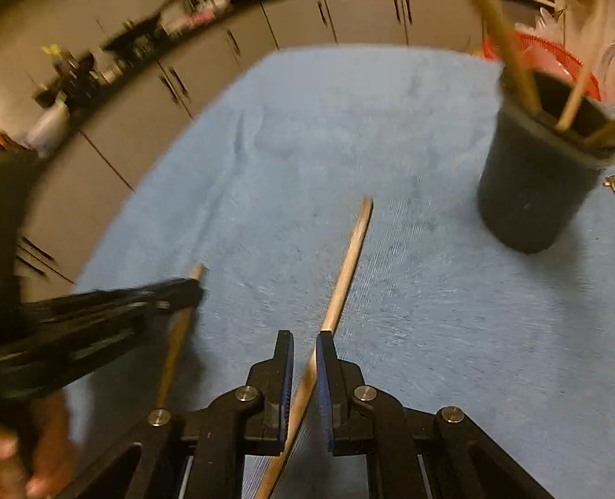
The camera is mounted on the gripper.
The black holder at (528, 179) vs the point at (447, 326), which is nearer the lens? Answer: The black holder at (528, 179) is the nearer one.
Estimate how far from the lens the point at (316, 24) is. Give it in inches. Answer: Close to 43 inches.
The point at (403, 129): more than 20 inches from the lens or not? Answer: No.
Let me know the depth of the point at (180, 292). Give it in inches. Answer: Roughly 7 inches.
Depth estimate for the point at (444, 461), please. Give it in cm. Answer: That's 5 centimetres.
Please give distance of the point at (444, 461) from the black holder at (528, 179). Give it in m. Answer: Roughly 0.13 metres in a straight line.
